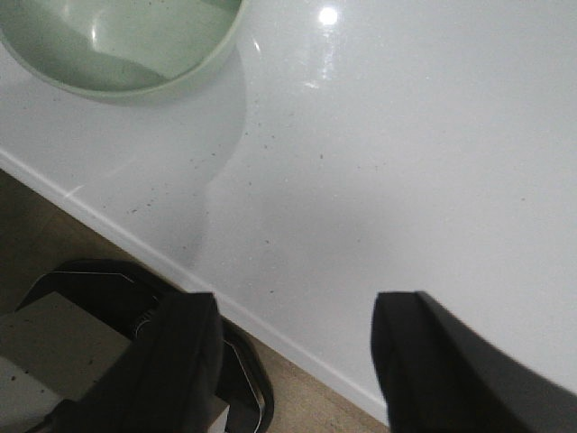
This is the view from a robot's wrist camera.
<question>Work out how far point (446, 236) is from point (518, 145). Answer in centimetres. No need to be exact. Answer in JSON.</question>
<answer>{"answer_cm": 7}</answer>
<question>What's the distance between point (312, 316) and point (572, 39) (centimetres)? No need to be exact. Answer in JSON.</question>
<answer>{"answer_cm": 25}</answer>
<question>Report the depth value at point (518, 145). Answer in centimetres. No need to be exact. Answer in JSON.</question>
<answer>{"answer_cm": 28}</answer>
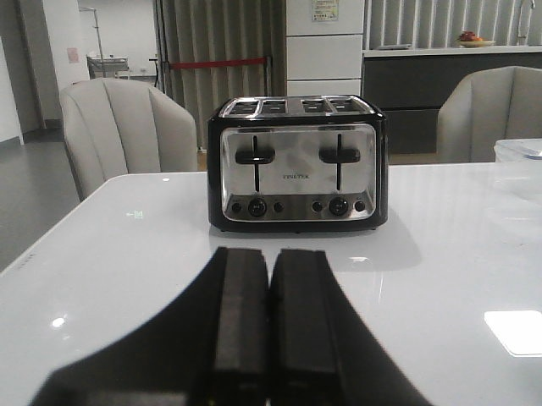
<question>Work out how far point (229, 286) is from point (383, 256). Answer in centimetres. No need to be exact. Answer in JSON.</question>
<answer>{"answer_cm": 48}</answer>
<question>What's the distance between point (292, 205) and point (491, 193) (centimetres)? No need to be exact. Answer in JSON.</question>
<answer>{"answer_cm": 40}</answer>
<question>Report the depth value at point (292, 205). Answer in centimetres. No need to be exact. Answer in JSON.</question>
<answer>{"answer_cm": 59}</answer>
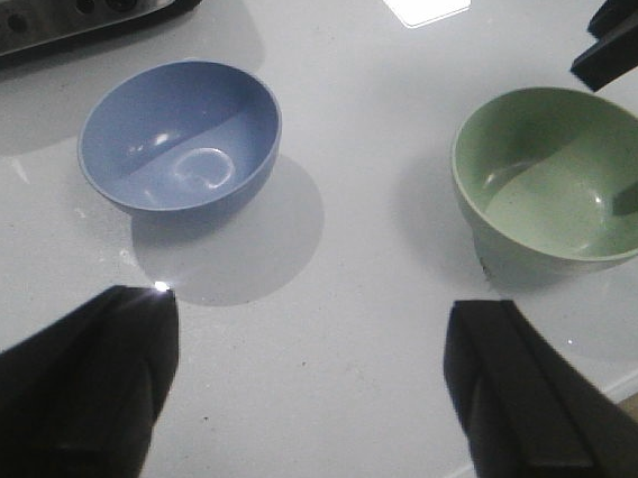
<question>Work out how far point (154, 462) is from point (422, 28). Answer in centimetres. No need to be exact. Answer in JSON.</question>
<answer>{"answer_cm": 40}</answer>
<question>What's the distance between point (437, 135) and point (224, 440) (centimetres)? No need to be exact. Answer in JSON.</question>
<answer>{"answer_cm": 26}</answer>
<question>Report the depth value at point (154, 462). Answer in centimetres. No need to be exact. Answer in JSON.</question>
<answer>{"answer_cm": 31}</answer>
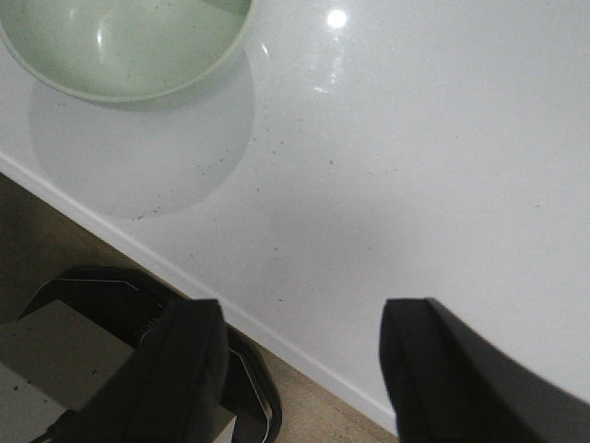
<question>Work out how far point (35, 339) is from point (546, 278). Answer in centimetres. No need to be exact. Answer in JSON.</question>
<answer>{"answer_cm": 74}</answer>
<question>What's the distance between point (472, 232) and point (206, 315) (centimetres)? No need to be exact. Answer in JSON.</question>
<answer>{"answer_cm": 21}</answer>
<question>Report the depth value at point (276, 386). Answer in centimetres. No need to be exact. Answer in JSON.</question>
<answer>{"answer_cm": 100}</answer>
